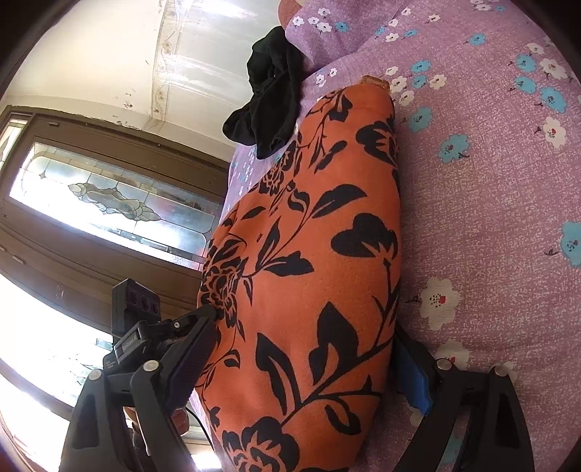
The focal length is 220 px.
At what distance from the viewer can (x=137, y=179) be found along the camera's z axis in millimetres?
848

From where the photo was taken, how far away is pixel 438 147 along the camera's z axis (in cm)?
10.6

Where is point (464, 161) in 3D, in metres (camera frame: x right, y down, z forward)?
(0.095, -0.052, 0.089)

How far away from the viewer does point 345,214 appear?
0.327ft

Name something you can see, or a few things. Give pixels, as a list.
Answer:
- stained-glass door [109, 195]

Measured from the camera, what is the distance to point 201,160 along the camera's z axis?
39.89 inches

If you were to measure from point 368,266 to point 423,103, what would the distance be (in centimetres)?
14.4

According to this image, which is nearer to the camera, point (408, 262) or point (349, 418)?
point (349, 418)

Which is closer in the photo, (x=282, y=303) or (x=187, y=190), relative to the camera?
(x=282, y=303)

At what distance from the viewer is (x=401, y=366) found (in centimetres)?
8.3

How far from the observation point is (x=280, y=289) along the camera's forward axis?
10.8 centimetres

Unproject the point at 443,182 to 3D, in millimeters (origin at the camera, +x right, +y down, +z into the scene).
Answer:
(84, -41, 100)

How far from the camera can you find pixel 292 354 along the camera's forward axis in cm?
9.1

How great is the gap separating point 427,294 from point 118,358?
26.2cm

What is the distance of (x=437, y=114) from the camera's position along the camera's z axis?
10.8 cm

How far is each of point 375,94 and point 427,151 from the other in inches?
2.12

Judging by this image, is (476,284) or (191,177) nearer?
(476,284)

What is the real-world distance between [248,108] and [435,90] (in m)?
0.435
